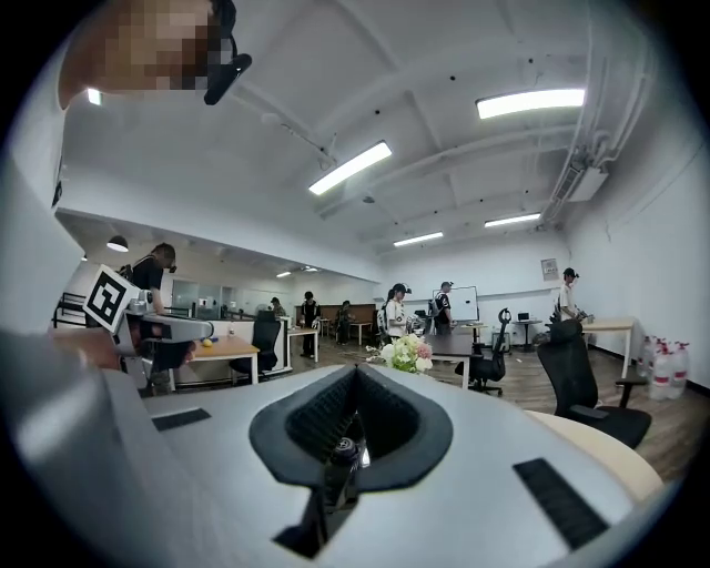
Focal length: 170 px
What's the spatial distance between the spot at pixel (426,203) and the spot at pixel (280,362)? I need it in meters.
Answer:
4.59
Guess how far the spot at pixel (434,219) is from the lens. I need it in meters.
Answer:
4.00
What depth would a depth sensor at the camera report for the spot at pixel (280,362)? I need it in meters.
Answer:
2.80
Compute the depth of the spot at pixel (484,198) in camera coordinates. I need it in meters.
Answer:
2.97
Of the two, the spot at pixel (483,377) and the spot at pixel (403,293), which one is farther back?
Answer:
spot at pixel (403,293)
